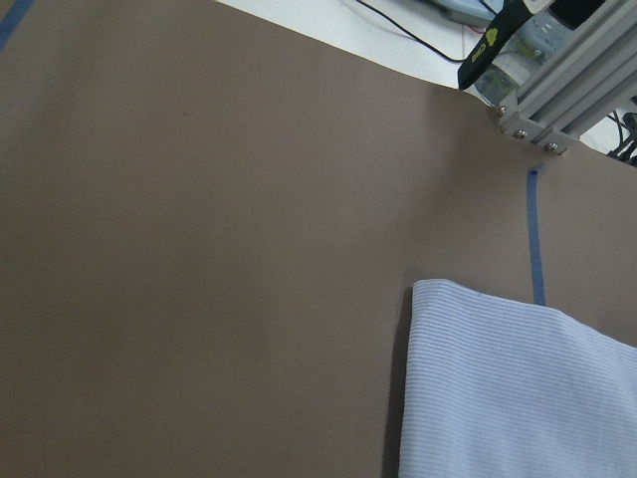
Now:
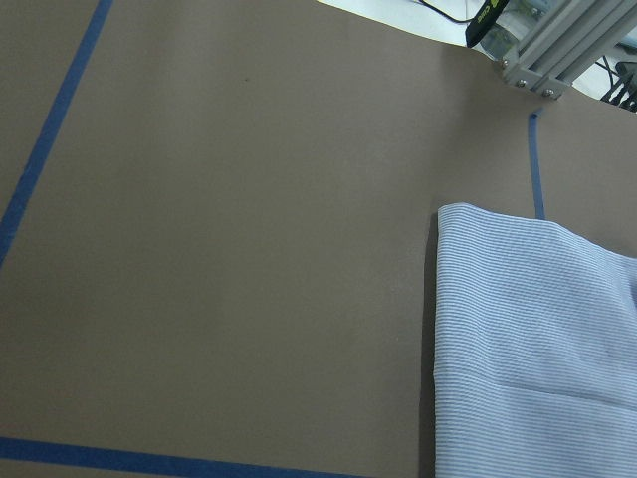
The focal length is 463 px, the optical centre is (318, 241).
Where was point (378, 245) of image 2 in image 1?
[333, 330]
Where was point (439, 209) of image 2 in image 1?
[414, 284]
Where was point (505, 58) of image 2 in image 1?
[502, 104]
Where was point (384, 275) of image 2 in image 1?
[338, 372]
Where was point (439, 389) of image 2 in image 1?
out of view
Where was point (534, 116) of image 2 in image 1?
[535, 173]
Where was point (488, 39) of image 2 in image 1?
[483, 81]
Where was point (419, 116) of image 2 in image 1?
[397, 167]
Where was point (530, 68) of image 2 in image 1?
[531, 117]
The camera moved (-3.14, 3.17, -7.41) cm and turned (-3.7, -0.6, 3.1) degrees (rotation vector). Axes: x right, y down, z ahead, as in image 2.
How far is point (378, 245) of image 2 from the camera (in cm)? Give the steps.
In image 1: (333, 330)
Lens distortion: small
Without the rotation = (333, 330) rotated by (3.7, 0.6, -3.1) degrees = (342, 298)
Shift in y = 298 − 245 = 53 px
Pixels from centre = 298 − 241 = 57 px
Depth = (focal length × move down − pixels from centre × move ahead) / shift = (463 × 3.17 − 57 × (-7.41)) / 53 = (1467.71 − (-422.37)) / 53 = 1890.08 / 53 = 35.7 cm
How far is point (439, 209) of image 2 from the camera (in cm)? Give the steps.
In image 1: (414, 284)
Lens distortion: small
Without the rotation = (414, 284) rotated by (3.7, 0.6, -3.1) degrees = (420, 249)
Shift in y = 249 − 209 = 40 px
Pixels from centre = 249 − 241 = 8 px
Depth = (focal length × move down − pixels from centre × move ahead) / shift = (463 × 3.17 − 8 × (-7.41)) / 40 = (1467.71 − (-59.28)) / 40 = 1526.99 / 40 = 38.2 cm
